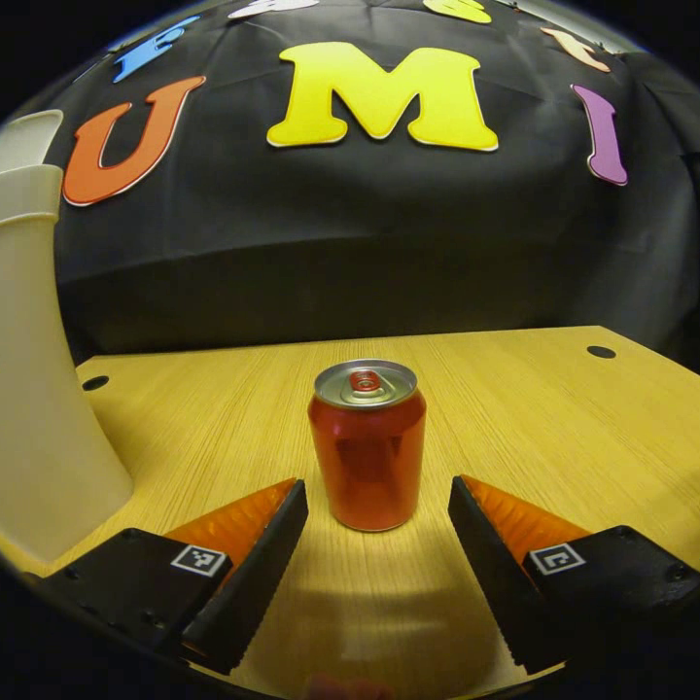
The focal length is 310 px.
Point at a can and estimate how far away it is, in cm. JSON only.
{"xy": [368, 404], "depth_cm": 13.5}
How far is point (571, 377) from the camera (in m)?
0.355
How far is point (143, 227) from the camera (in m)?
0.335
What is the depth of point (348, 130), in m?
0.333
